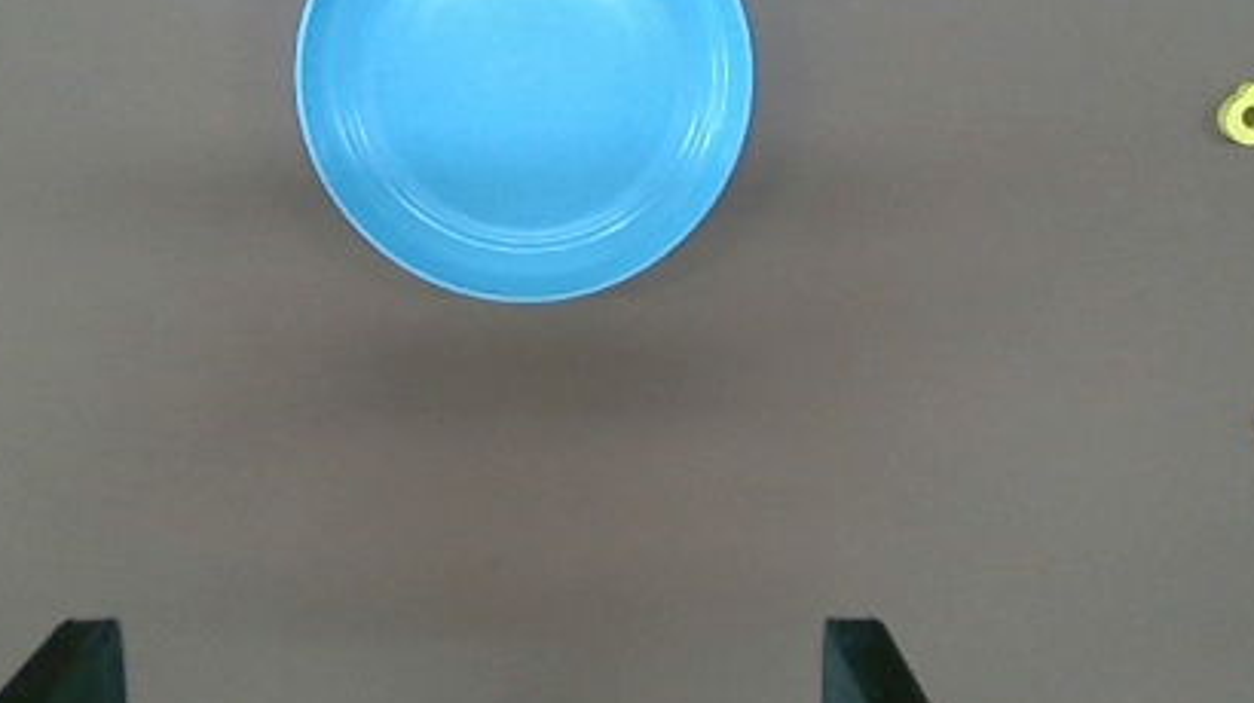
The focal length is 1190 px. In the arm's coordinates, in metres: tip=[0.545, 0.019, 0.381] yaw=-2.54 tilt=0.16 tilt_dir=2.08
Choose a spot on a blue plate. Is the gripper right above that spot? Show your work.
Blue plate: pixel (524, 44)
Going straight down, the gripper lands at: (540, 123)
Gap right in the picture ≈ -0.006 m
Gap up in the picture ≈ 0.035 m
Picture right, in the arm's axes = (cos(yaw), sin(yaw)) = (cos(-2.54), sin(-2.54)) = (-0.824, -0.566)
Picture up, in the arm's axes = (-sin(yaw), cos(yaw)) = (0.566, -0.824)
Move = gap right × picture right + gap up × picture up = -0.006 × (-0.824, -0.566) + 0.035 × (0.566, -0.824) = (0.025, -0.025) m
Goal = tip + move = (0.545, 0.019) + (0.025, -0.025) = (0.570, -0.006) m
Distance to move = √(0.025² + (-0.025)²) = 0.035 m
Lined up (within 0.02 m)? 0.035 ≥ 0.02, so no
